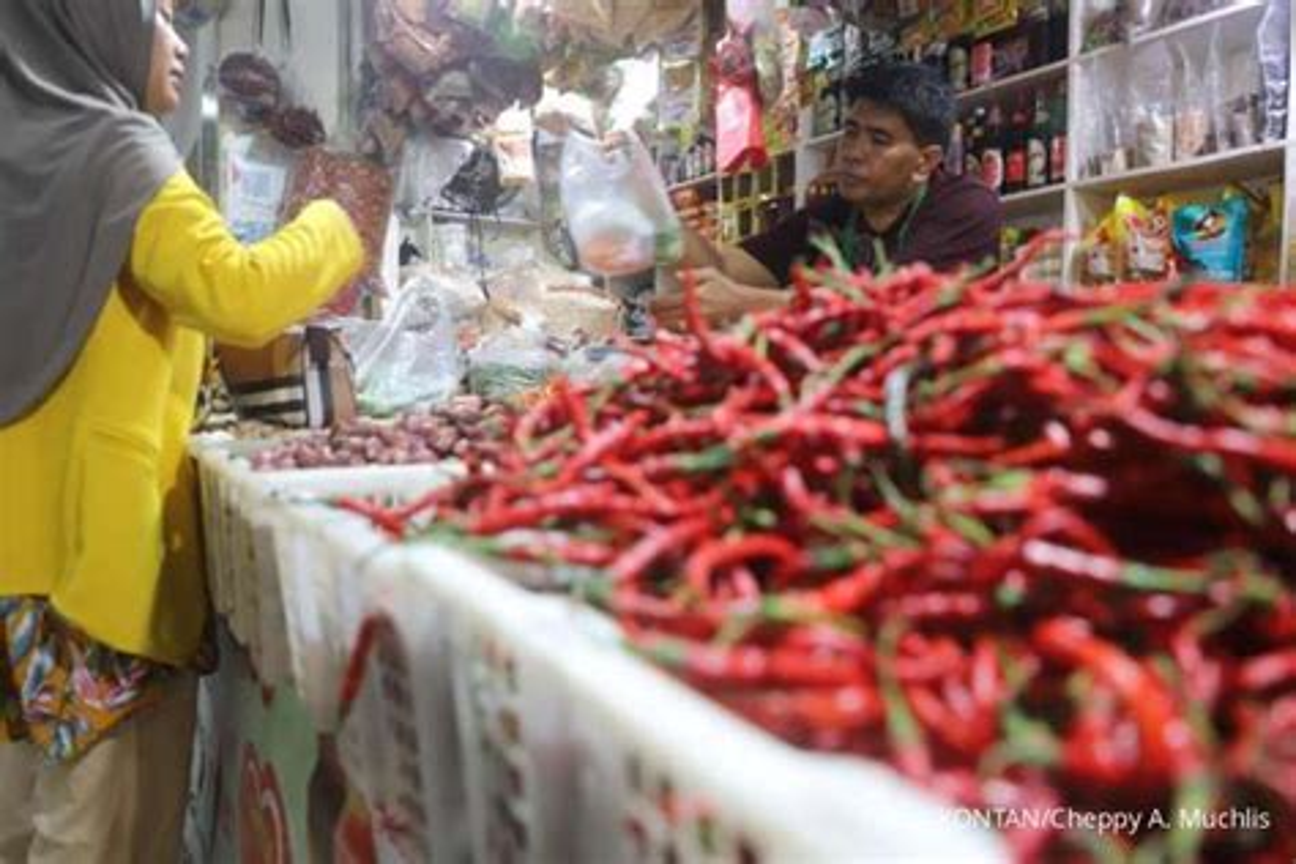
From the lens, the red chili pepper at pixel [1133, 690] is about 0.862 m away.
